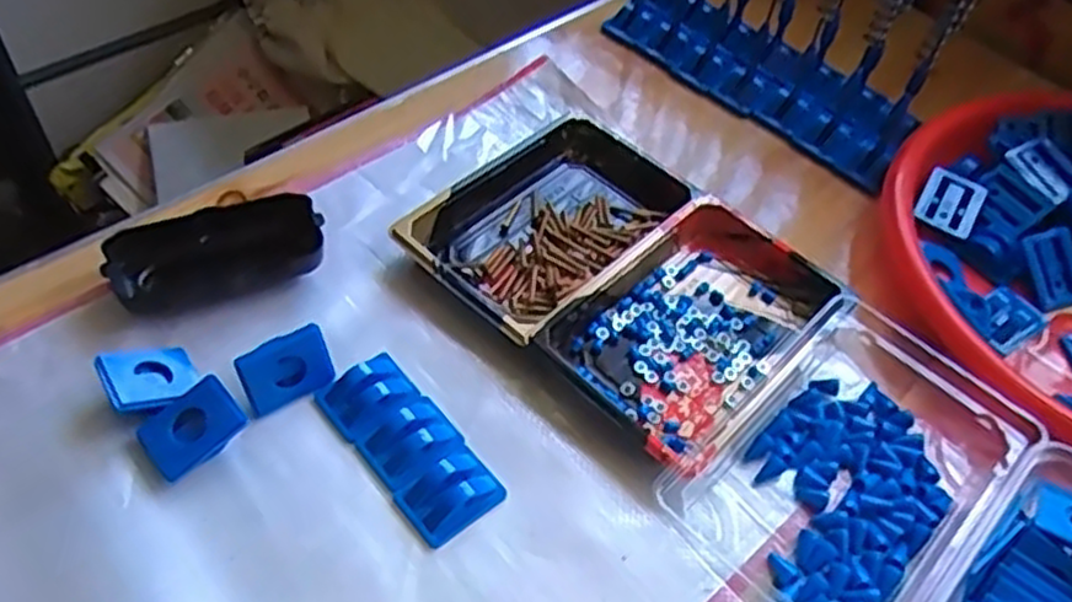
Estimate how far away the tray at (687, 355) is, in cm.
46.8
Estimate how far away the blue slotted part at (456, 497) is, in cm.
40.5
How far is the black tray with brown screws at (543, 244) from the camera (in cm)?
51.2
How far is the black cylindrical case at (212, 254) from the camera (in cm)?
47.2
